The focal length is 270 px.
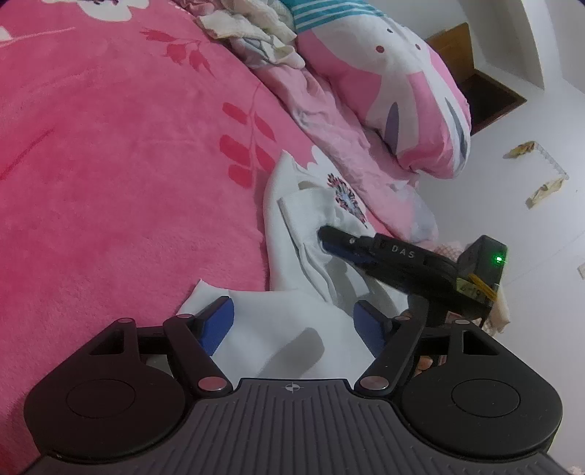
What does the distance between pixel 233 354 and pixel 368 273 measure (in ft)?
0.570

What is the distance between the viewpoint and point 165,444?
41mm

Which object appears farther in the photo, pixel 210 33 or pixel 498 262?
pixel 210 33

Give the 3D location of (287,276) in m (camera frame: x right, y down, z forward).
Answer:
(-0.004, 0.028, 0.205)

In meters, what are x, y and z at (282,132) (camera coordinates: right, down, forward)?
(-0.019, -0.178, 0.426)

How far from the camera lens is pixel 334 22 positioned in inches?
20.15

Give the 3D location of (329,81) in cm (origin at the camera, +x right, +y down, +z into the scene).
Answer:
(9.8, -43.4, 65.3)

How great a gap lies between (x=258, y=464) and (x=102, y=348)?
0.225ft

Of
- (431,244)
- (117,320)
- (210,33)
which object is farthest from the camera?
(431,244)

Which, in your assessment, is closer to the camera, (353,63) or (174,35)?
(174,35)

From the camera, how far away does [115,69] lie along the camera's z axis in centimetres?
16.5

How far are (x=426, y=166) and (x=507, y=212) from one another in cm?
116.8

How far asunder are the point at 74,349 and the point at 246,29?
0.576 metres

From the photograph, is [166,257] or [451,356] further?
[166,257]

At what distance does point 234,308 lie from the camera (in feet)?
0.462

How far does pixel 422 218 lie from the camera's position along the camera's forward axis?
826 mm

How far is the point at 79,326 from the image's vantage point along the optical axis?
8.3 centimetres

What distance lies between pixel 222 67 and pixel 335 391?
46.2cm

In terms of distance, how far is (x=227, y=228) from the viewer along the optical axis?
195 mm

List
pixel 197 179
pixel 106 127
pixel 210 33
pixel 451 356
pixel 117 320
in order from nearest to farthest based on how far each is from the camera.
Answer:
pixel 451 356 < pixel 117 320 < pixel 106 127 < pixel 197 179 < pixel 210 33

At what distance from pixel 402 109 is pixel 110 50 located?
666 mm

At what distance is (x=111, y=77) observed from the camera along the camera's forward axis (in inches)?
6.21

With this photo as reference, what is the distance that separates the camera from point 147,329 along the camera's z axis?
3.47 inches
